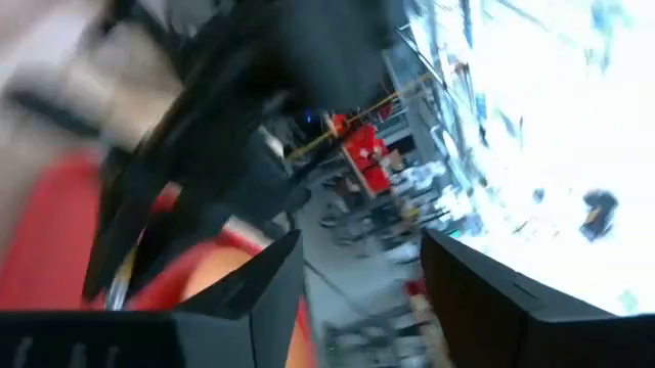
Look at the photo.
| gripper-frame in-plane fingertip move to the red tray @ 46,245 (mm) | left: 234, down: 80 |
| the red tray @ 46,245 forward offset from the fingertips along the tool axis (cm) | 13.0 |
